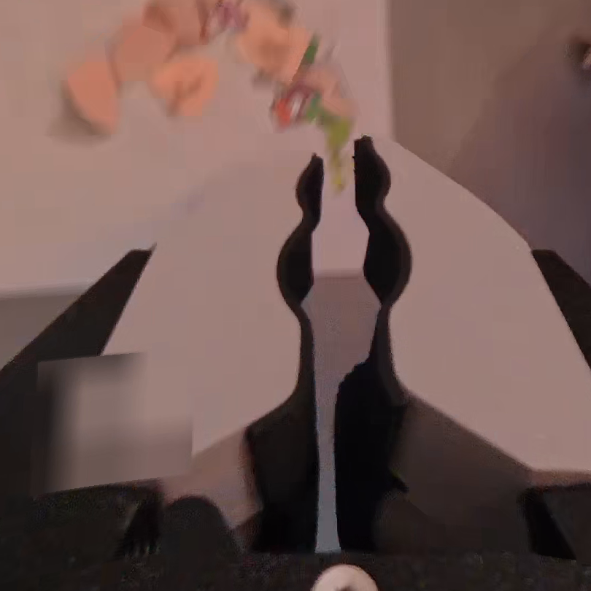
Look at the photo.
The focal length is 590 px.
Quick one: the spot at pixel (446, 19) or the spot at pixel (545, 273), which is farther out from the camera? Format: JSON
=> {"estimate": "spot at pixel (446, 19)"}
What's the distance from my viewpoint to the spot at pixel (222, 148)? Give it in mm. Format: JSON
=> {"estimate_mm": 170}
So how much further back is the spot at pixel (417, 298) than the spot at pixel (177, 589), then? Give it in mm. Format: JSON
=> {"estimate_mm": 29}
